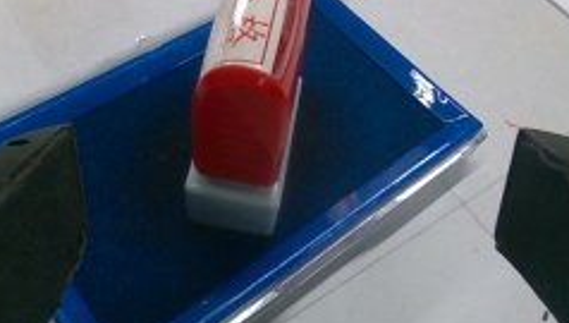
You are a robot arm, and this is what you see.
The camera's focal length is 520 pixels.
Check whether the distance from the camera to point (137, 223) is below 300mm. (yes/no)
Yes
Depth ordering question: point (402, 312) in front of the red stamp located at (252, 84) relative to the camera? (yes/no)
No
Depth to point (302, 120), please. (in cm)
16
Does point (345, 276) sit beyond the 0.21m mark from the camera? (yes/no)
No
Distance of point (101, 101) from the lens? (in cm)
15
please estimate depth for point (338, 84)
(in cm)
17
